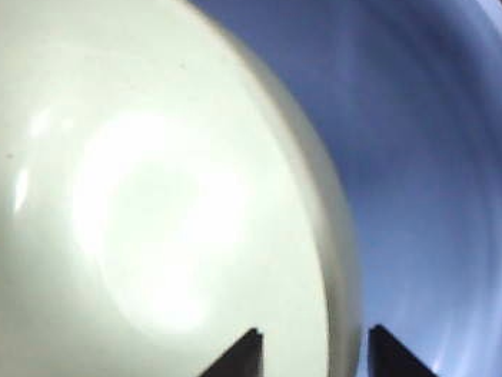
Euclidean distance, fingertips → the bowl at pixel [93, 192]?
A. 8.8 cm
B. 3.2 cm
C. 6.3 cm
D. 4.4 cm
A. 8.8 cm

